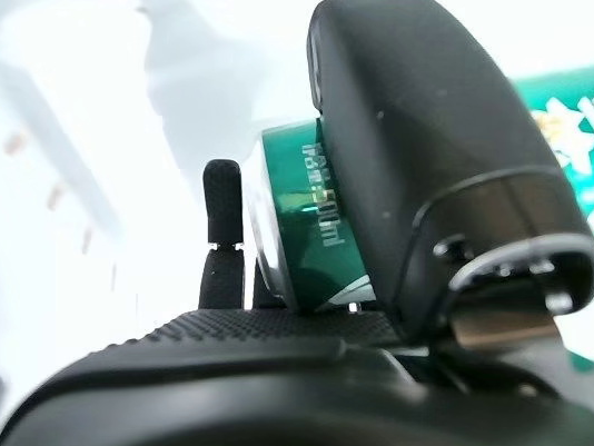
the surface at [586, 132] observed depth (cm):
8
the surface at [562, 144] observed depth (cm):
8
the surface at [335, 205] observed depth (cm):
8
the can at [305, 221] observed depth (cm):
8
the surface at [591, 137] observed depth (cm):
8
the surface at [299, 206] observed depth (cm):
8
